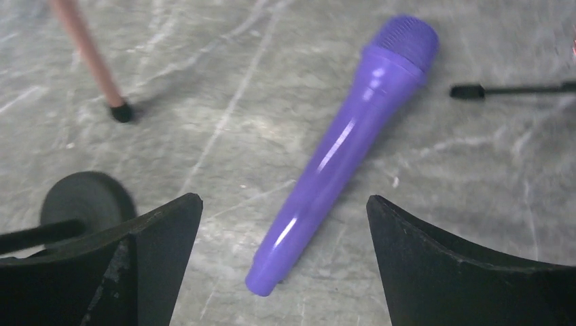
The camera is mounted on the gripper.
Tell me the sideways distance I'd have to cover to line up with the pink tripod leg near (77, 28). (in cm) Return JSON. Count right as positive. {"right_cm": -13.6}
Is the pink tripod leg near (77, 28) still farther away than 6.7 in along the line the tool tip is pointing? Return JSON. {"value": false}
